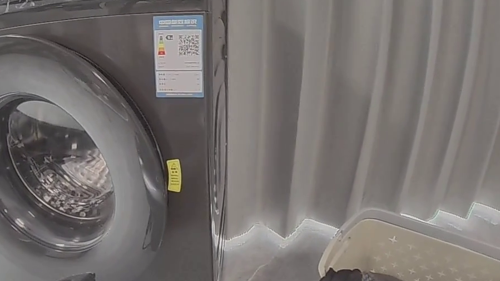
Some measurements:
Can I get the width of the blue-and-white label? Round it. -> My estimate is 7 cm.
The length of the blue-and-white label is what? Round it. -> 11 cm.
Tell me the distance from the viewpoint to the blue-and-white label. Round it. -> Close to 37 cm.
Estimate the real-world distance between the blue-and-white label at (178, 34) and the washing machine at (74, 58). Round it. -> Just about 14 cm.
